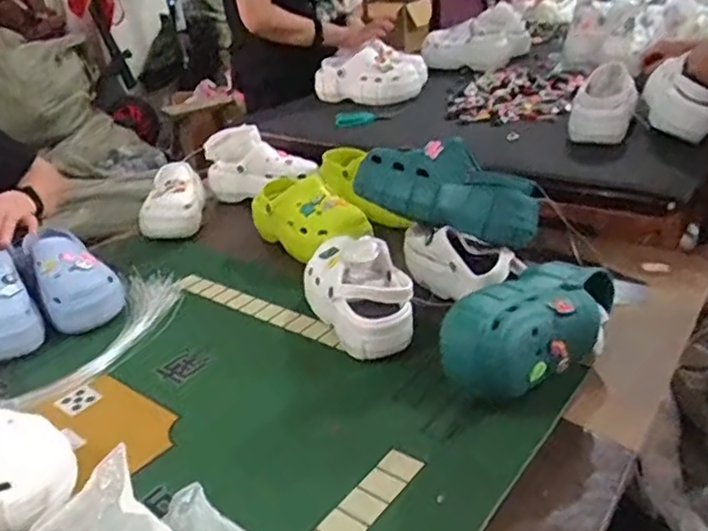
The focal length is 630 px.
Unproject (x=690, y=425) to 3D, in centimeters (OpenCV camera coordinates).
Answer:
(54.4, 25.9, 102.1)

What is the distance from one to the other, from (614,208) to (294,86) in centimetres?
99.6

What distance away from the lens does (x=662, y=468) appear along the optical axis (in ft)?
3.230

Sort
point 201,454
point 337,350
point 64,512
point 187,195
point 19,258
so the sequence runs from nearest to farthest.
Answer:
point 64,512, point 201,454, point 337,350, point 19,258, point 187,195

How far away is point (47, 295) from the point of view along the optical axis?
0.906m

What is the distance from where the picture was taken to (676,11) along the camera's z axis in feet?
5.401

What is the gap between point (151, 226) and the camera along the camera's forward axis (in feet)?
3.969

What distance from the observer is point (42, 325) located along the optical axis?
2.963 feet

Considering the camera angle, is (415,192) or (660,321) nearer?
(415,192)

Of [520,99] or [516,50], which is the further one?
[516,50]

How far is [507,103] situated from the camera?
4.819ft

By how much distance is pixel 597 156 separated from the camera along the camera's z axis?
1.219 metres

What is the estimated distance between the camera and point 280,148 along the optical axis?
137.1 centimetres

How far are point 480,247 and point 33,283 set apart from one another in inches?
25.74

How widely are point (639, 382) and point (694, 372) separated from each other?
0.351 feet

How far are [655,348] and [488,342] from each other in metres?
0.510

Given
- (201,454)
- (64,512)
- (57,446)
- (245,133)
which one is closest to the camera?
(64,512)

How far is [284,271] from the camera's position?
1.076 m

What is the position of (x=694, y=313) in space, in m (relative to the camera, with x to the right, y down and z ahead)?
(0.519, 0.073, 0.962)

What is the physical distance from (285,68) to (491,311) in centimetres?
124.1

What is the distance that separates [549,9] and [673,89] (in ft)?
5.259

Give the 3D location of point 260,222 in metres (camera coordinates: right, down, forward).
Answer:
(-0.173, -0.079, 1.172)

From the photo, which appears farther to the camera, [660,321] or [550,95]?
[550,95]
